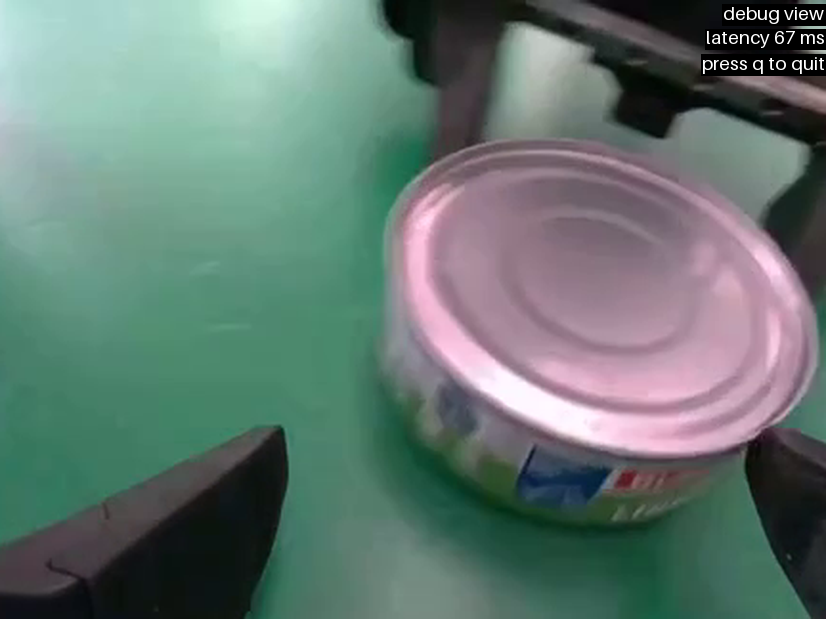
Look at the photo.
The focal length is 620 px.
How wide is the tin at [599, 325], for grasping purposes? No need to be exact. about 8cm
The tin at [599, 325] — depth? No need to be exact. about 11cm
